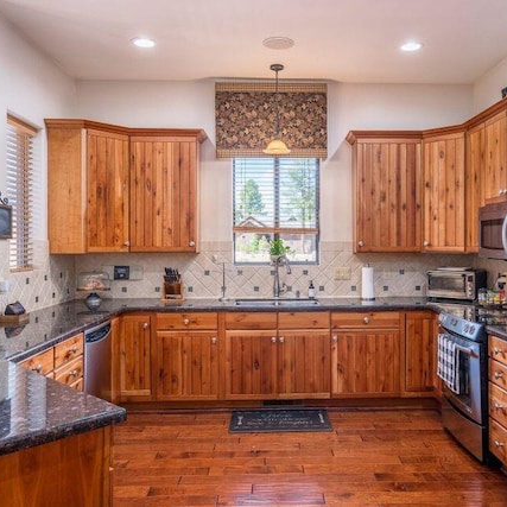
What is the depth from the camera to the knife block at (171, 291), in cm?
424.2
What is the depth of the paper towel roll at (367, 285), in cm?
429.3
